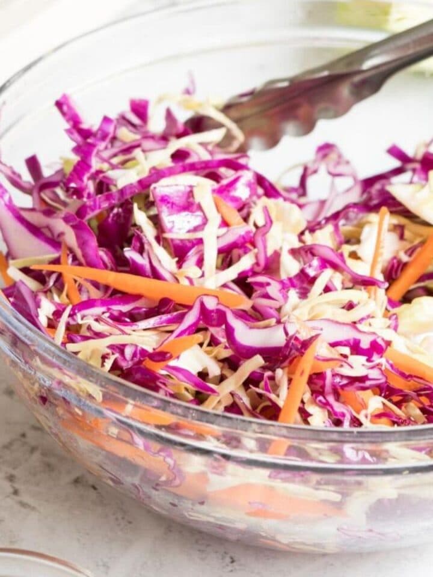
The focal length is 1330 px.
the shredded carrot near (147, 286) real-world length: 2.8 in.
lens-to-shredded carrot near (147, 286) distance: 16.7 in.
